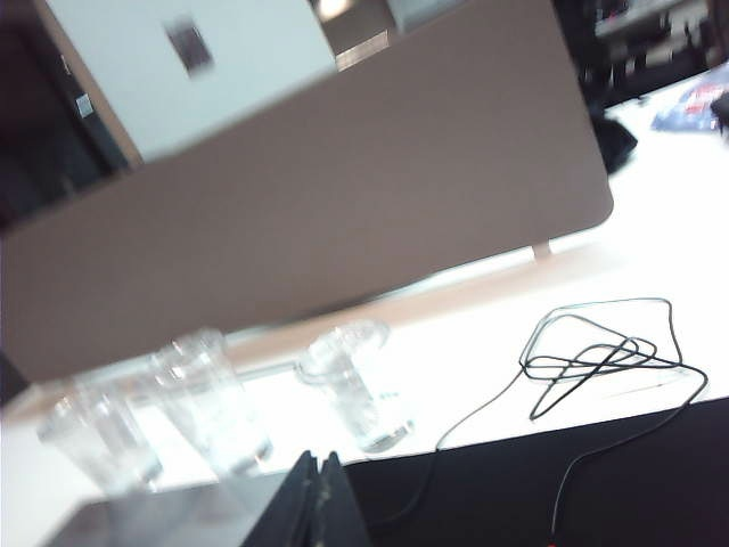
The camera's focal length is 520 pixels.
Along the gripper's forward direction, how far do the fingertips have left to the coffee cup at pixel (359, 388)? Spell it out.
Twenty-seven centimetres
